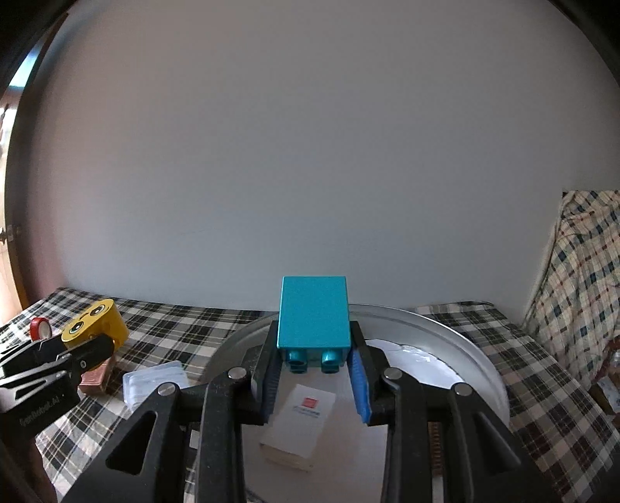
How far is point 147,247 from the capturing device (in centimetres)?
38.2

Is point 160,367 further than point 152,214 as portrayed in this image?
No

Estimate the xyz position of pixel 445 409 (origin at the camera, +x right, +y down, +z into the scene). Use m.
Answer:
(0.046, 0.049, 0.062)

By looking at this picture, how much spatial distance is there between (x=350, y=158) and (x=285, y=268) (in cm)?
20.4

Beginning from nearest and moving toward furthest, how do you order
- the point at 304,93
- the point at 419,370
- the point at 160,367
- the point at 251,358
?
the point at 251,358, the point at 160,367, the point at 419,370, the point at 304,93

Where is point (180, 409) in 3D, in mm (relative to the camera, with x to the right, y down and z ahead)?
(-45, 49, 61)

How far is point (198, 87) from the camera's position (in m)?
0.29

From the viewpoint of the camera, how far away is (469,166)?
32.7 cm

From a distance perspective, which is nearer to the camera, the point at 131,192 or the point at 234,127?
the point at 234,127

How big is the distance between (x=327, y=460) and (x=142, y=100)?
2.003ft

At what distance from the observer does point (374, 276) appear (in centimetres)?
39.3

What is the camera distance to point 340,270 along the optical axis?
0.39m

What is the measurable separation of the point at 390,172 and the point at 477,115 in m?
0.23

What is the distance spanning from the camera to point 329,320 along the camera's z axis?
0.332 ft

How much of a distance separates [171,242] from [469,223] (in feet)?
1.78

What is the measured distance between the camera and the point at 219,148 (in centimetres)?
32.9

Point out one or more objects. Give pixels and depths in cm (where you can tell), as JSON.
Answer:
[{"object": "teal toy brick", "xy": [314, 312], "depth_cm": 10.4}, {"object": "white card box", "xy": [300, 420], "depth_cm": 16.7}, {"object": "yellow block", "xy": [95, 319]}, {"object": "tin", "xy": [446, 329], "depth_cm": 23.6}]

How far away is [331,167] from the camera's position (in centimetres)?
33.9
